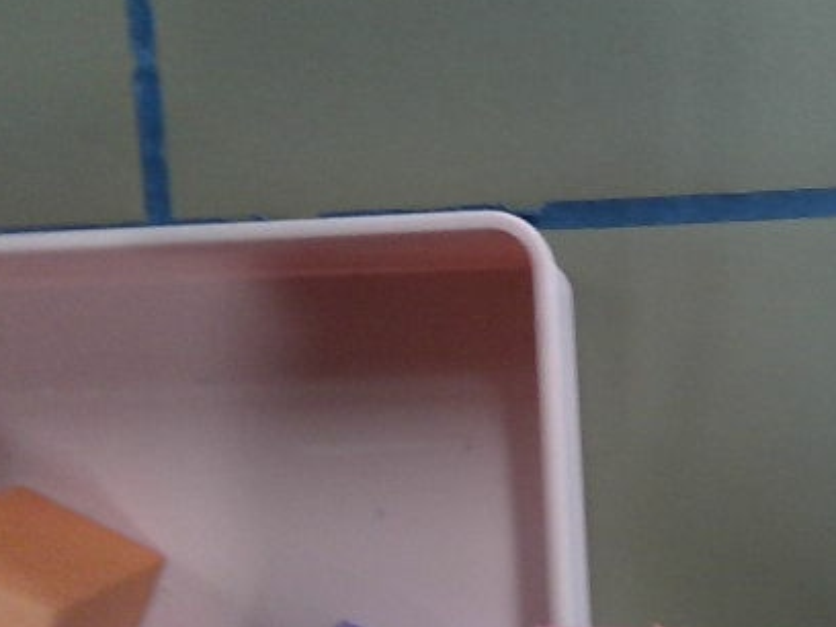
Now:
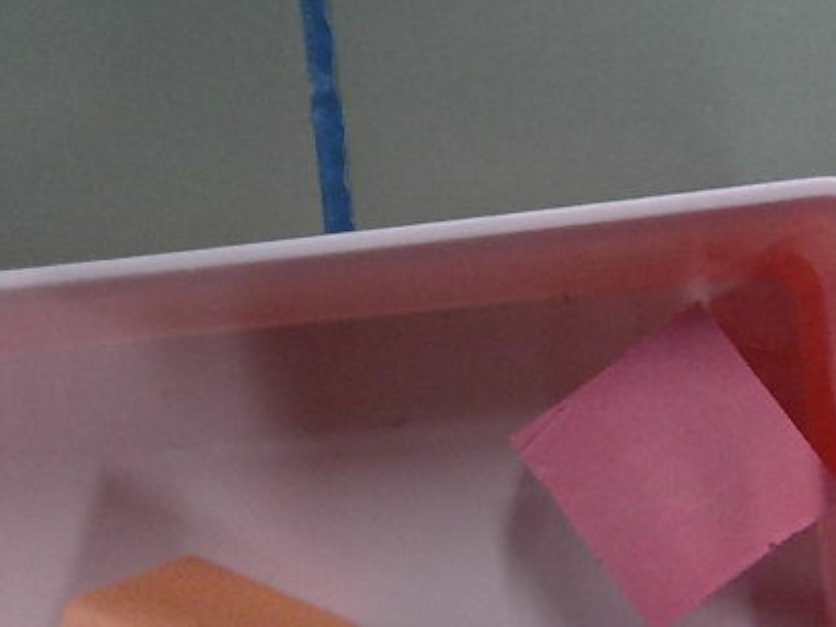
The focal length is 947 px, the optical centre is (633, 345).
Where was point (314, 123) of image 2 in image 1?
[135, 98]
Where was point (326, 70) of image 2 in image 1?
[146, 47]
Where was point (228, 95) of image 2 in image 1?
[56, 65]
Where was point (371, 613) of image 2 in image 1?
[179, 547]
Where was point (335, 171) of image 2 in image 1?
[153, 144]
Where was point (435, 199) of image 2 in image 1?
[243, 177]
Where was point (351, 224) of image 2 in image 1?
[165, 195]
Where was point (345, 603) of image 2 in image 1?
[155, 536]
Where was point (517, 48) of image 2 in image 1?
[323, 38]
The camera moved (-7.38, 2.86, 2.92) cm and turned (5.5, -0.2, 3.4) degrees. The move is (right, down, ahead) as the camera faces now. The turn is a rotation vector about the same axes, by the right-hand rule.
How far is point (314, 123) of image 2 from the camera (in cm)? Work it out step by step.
In image 1: (135, 98)
Lens distortion: small
Without the rotation = (135, 98) rotated by (-5.5, 0.2, -3.4) degrees = (138, 222)
Parallax in x = 138 - 314 = -176 px
Pixels from centre = 138 - 633 = -495 px
Depth = (focal length × move right - pixels from centre × move ahead) / parallax = (947 × (-7.38) - (-495) × 2.92) / (-176) = (-6988.86 - (-1445.4)) / (-176) = -5543.46 / (-176) = 31.5 cm
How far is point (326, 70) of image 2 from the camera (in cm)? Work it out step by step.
In image 1: (146, 47)
Lens distortion: small
Without the rotation = (146, 47) rotated by (-5.5, 0.2, -3.4) degrees = (148, 173)
Parallax in x = 148 - 326 = -178 px
Pixels from centre = 148 - 633 = -485 px
Depth = (focal length × move right - pixels from centre × move ahead) / parallax = (947 × (-7.38) - (-485) × 2.92) / (-178) = (-6988.86 - (-1416.2)) / (-178) = -5572.66 / (-178) = 31.3 cm
